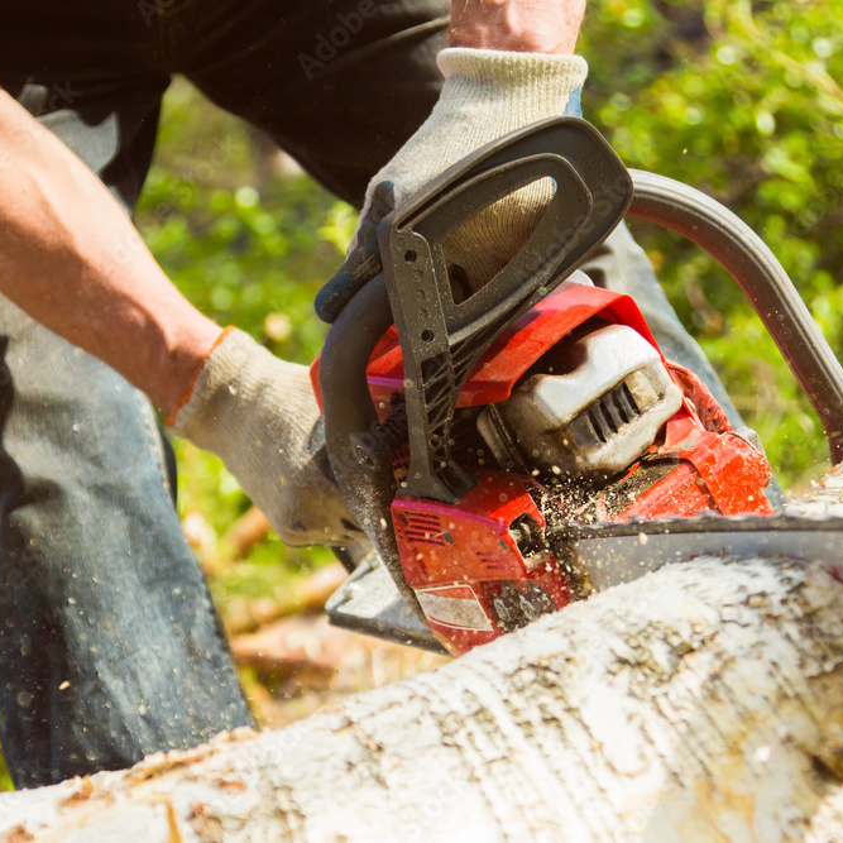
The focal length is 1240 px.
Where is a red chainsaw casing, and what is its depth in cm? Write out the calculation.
Pixel: (506, 515)
Edge pixels: (403, 568), (707, 393)
Size in the image = sqrt((707 - 403)**2 + (568 - 393)**2) = 351 px
True size ~ 20.4 cm
Depth = focal length * true size / size in the image = 1240 * 20.4 / 351 = 72.1 cm
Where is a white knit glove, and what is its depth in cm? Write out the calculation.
Pixel: (451, 138)
Edge pixels: (333, 320), (547, 54)
Size in the image = sqrt((547 - 333)**2 + (320 - 54)**2) = 341 px
True size ~ 20.3 cm
Depth = focal length * true size / size in the image = 1240 * 20.3 / 341 = 73.8 cm
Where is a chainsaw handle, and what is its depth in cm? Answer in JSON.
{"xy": [762, 296], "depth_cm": 82.5}
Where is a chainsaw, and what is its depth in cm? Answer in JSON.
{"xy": [580, 420], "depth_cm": 70.0}
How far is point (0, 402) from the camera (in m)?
0.91
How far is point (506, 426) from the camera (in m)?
0.73
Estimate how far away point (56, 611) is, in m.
0.90
